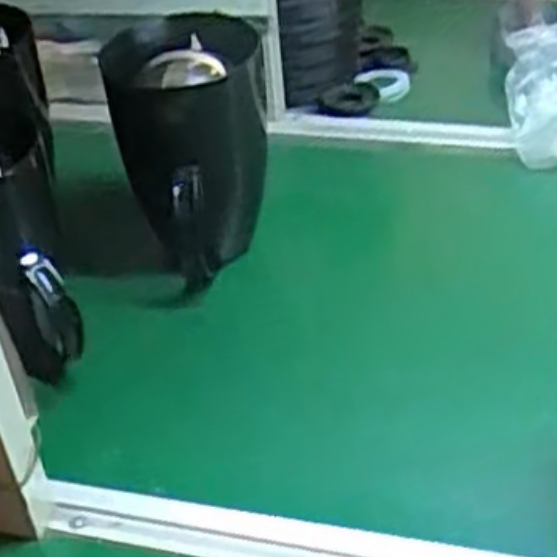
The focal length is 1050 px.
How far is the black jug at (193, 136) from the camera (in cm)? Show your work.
Opposite edges: (146, 20), (204, 289)
Physical span ≈ 23.3 cm
Apparent span = √((204 - 146)² + (289 - 20)²) = 275 px
Distance from the camera = focal length · physical span / apparent span = 1050 · 23.3 / 275 = 89.0 cm
